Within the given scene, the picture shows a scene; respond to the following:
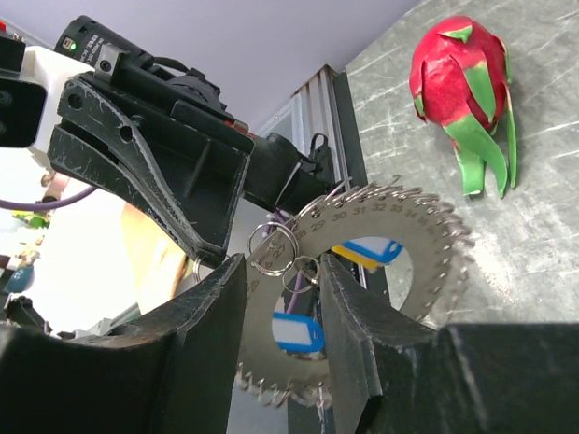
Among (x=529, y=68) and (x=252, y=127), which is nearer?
(x=529, y=68)

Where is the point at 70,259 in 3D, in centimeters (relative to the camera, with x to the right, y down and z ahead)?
(-96.2, 18.8, 161.1)

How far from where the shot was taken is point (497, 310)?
0.301m

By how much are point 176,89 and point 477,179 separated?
0.957 feet

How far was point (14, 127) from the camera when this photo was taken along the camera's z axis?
206mm

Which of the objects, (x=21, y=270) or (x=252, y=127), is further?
(x=21, y=270)

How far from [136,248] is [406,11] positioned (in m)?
0.748

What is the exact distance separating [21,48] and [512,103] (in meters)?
0.407

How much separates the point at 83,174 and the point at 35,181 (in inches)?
107.56

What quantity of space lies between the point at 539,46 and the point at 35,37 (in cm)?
75.6

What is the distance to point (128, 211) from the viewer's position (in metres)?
0.986

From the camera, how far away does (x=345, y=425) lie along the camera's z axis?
0.081 meters

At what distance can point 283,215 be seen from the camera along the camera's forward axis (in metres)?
0.563

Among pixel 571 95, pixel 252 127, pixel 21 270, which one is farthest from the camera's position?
pixel 21 270

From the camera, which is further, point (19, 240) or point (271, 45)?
point (19, 240)

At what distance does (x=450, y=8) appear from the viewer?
1.616ft

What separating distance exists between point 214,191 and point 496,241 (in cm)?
26.4

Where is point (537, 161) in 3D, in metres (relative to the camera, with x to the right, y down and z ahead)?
(0.223, -0.050, 0.324)

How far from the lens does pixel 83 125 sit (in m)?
0.188

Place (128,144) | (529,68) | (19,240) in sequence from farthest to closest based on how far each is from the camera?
(19,240)
(529,68)
(128,144)

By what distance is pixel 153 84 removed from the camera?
0.674ft

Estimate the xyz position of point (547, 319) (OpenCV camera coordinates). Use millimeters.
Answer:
(195, 78, 272)

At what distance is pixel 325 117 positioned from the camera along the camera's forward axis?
613 millimetres
